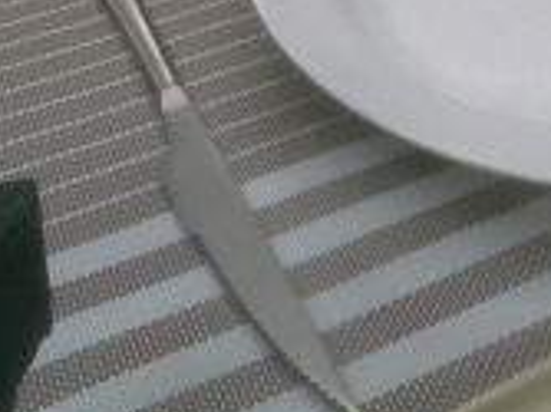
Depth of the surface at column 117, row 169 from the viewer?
Depth: 23.3 cm.

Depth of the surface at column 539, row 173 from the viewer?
Depth: 18.6 cm.

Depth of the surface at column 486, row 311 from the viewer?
Depth: 20.0 cm.

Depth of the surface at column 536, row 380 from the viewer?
Depth: 17.7 cm.

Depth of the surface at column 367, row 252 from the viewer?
Depth: 21.1 cm.

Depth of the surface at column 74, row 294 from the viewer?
Depth: 20.5 cm.

